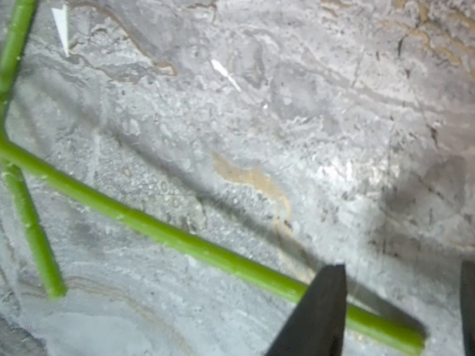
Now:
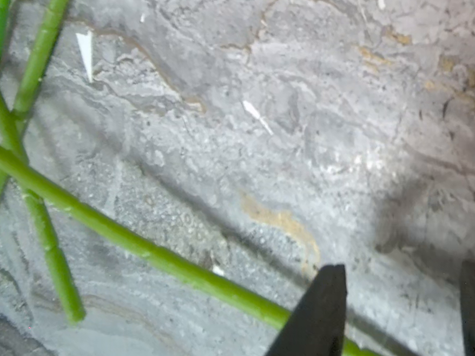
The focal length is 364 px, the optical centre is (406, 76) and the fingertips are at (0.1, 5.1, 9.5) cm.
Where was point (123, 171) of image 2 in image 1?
[101, 144]
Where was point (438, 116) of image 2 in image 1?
[394, 55]
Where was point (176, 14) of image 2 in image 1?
out of view
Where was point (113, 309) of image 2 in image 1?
[97, 288]
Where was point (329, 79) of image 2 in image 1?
[291, 28]
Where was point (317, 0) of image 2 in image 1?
out of view
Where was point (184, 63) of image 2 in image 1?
[155, 27]
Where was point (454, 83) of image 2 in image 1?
[407, 20]
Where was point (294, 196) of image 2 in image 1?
[263, 151]
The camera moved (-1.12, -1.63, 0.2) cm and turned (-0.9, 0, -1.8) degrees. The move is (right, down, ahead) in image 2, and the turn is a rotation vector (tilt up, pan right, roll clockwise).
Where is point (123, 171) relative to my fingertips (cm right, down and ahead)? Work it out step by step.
Match in image 1: (101, 144)
Lens distortion: small
With the camera's turn undone = (101, 144) rotated by (0.9, 0, 1.8) degrees = (100, 129)
Parallax in y = 129 - 171 = -42 px
Pixels from centre = 129 - 76 = 53 px
Depth = (focal length * move down - pixels from centre * move ahead) / parallax = (364 * (-1.63) - 53 * 0.2) / (-42) = (-593.32 - 10.6) / (-42) = -603.92 / (-42) = 14.4 cm
Right of the camera ~ -11.2 cm
Down from the camera ~ 3.5 cm
From the fingertips = (right, down, depth) - fingertips = (-11.2, 3.5, 14.4) - (0.1, 5.1, 9.5) = (-11.3, -1.6, 4.9) cm
Between the fingers? no
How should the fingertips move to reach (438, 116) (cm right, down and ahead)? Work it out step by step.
Match in image 1: (394, 55)
Lens distortion: small
With the camera's turn undone = (394, 55) rotated by (0.9, 0, 1.8) degrees = (395, 49)
Parallax in y = 49 - 116 = -67 px
Pixels from centre = 49 - 76 = -27 px
Depth = (focal length * move down - pixels from centre * move ahead) / parallax = (364 * (-1.63) - (-27) * 0.2) / (-67) = (-593.32 - (-5.4)) / (-67) = -587.92 / (-67) = 8.8 cm
Right of the camera = (x - centre x) * depth / focal length = (438 - 406) * 8.8 / 364 = 0.8 cm
Down from the camera = (y - centre y) * depth / focal length = (116 - 76) * 8.8 / 364 = 1.0 cm
From the fingertips = (right, down, depth) - fingertips = (0.8, 1.0, 8.8) - (0.1, 5.1, 9.5) = (0.7, -4.1, -0.7) cm
Between the fingers? no
